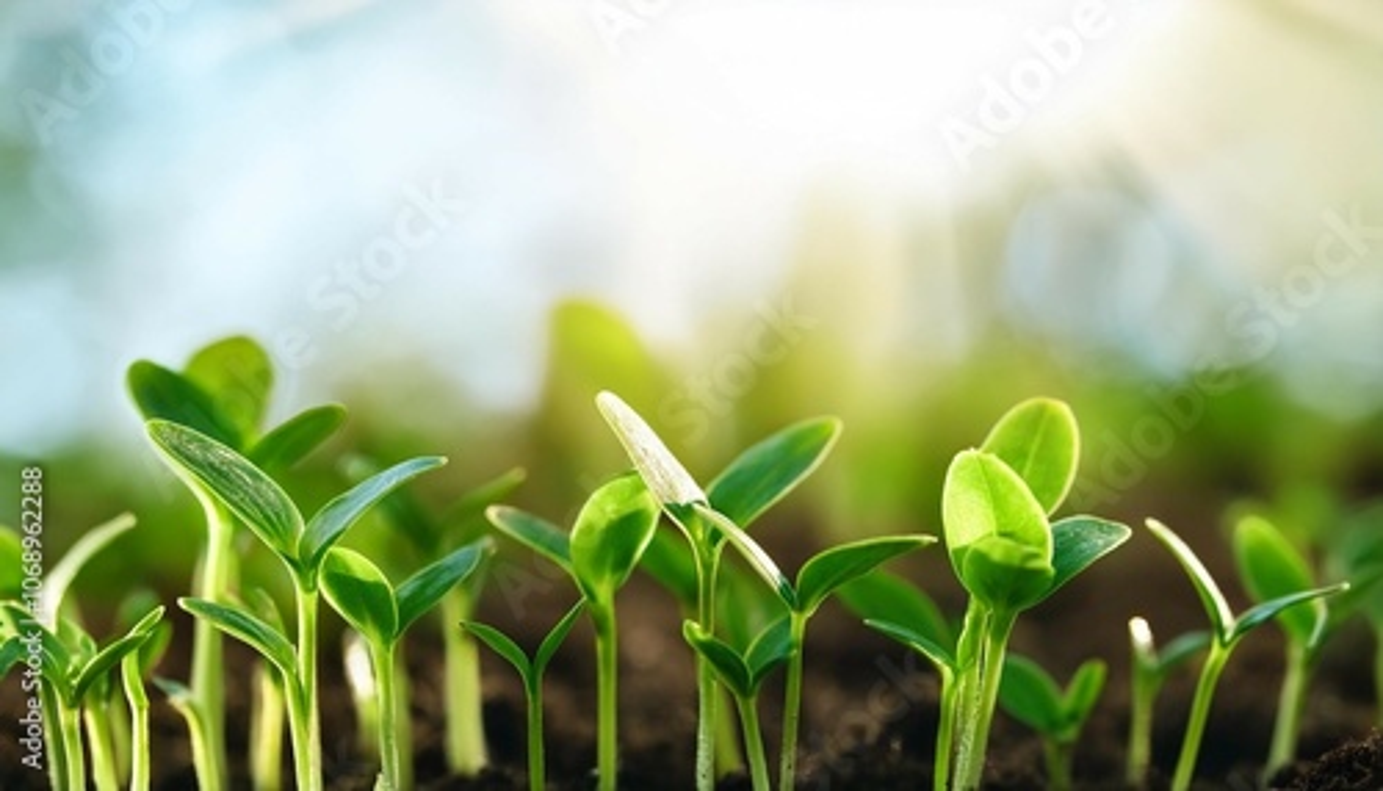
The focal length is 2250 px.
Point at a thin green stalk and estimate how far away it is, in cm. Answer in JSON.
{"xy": [463, 690], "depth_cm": 39.4}
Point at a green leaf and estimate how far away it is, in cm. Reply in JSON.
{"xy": [230, 485], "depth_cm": 31.8}
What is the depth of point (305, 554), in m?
0.322
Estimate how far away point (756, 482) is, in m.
0.342
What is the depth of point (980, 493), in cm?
31.7
